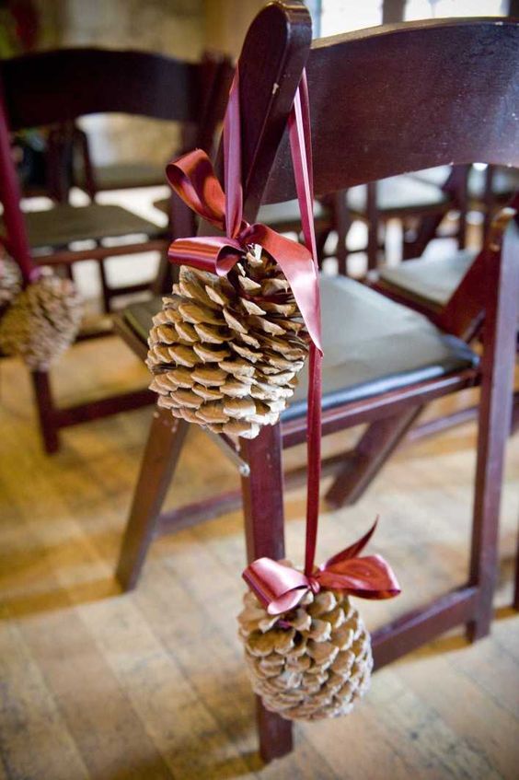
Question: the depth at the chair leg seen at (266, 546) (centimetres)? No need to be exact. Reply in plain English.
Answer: Roughly 99 cm.

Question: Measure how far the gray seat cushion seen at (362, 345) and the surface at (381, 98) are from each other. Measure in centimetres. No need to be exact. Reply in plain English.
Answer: They're about 32 cm apart.

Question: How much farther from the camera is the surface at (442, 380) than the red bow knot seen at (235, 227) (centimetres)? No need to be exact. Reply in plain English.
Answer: Roughly 28 cm.

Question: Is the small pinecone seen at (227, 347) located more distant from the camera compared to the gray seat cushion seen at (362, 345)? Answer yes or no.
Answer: no

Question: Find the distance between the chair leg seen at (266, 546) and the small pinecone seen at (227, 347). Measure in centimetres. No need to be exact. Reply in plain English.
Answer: Straight line: 26 cm.

